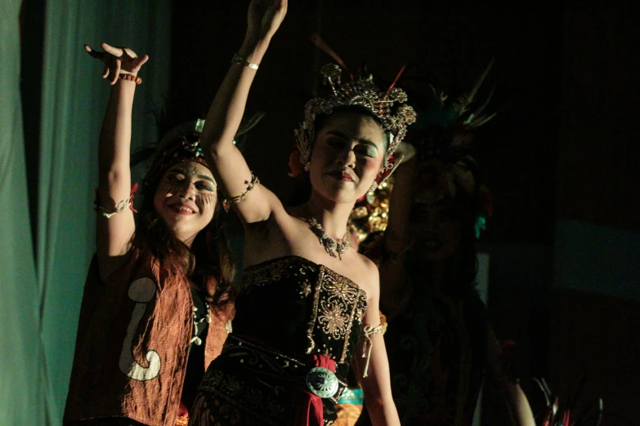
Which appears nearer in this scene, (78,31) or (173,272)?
(173,272)

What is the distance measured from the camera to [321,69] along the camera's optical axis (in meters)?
4.39

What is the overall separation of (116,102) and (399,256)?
88.4 inches

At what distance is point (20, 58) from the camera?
5109mm

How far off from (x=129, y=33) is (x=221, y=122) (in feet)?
10.9

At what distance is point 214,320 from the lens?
5.01m

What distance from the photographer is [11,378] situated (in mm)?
4918

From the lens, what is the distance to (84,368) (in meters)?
4.43

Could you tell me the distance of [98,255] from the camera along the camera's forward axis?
4.62 m

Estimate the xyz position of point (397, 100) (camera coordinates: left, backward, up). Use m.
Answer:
(-0.20, -4.30, 0.29)

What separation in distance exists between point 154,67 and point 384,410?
337cm

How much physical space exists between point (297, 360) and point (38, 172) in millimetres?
1995

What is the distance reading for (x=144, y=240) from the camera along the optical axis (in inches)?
191

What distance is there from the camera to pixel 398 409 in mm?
6156

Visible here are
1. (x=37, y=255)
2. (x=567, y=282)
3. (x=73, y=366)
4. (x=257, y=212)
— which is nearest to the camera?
(x=257, y=212)

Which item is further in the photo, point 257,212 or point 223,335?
point 223,335

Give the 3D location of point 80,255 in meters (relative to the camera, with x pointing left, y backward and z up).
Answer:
(0.86, -5.99, -0.15)

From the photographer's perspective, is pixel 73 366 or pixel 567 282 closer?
pixel 73 366

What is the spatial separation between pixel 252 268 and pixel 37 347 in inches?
67.3

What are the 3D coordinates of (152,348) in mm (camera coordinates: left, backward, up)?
(451, -4516, -367)

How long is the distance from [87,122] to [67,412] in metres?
1.83

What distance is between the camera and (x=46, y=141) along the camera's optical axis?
211 inches

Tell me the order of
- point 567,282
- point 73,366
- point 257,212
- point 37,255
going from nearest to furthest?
1. point 257,212
2. point 73,366
3. point 37,255
4. point 567,282
